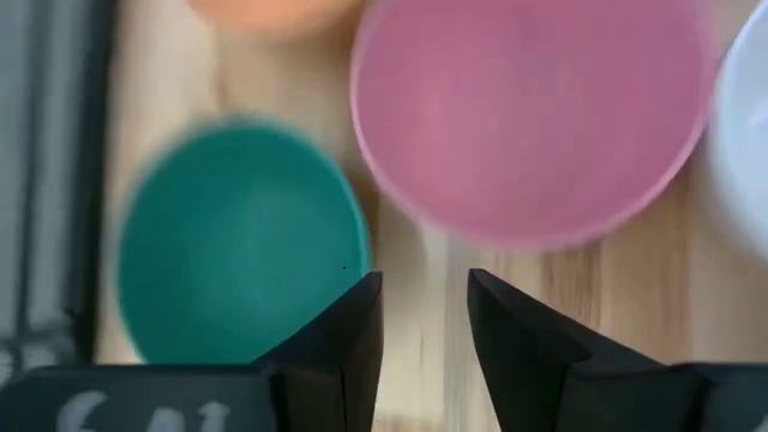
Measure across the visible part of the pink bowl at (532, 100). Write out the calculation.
Physical size ~ 13.5 cm
Edge pixels: (355, 124), (702, 124)
Size in pixels = 702 - 355 = 347 px
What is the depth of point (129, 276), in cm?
21.7
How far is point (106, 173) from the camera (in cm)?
30.1
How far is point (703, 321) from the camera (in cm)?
20.4
